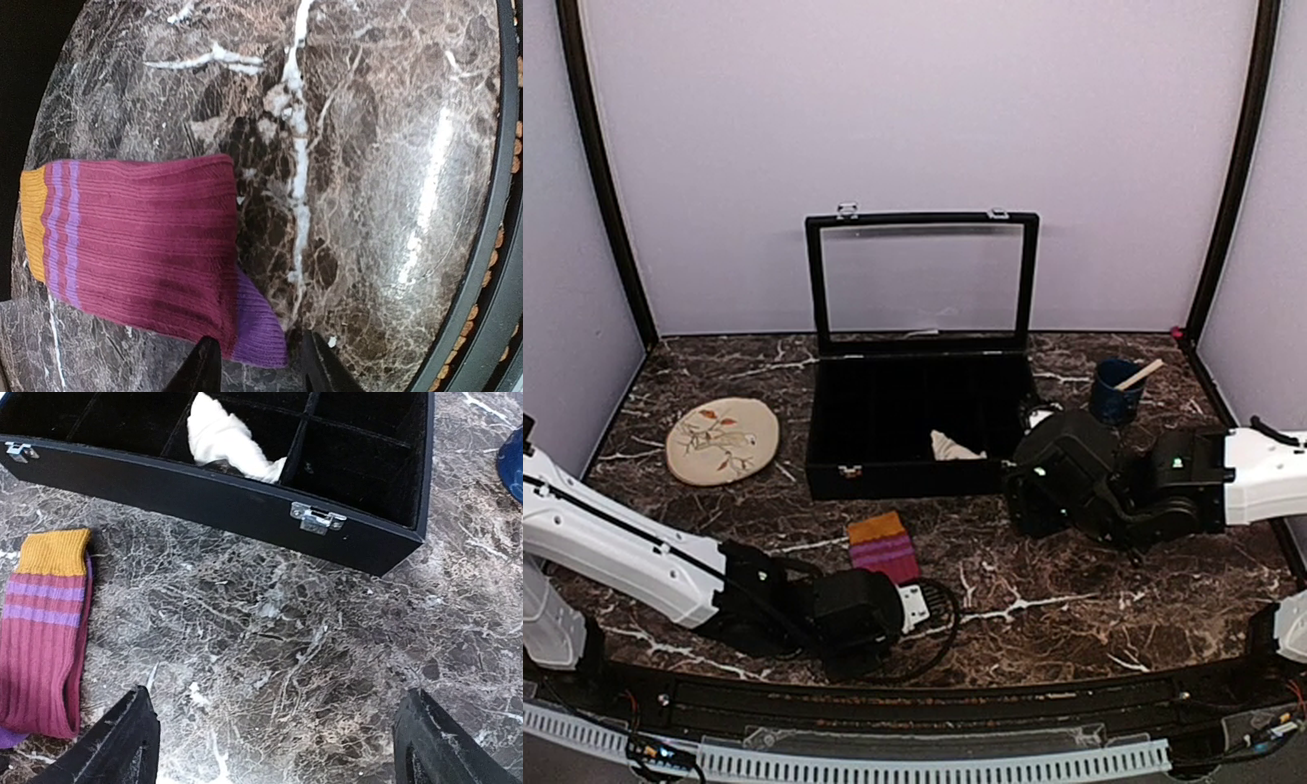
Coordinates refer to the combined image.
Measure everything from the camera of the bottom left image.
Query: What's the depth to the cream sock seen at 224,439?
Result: 23.1 cm
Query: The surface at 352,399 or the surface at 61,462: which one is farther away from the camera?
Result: the surface at 352,399
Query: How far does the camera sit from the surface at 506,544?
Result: 26.4 cm
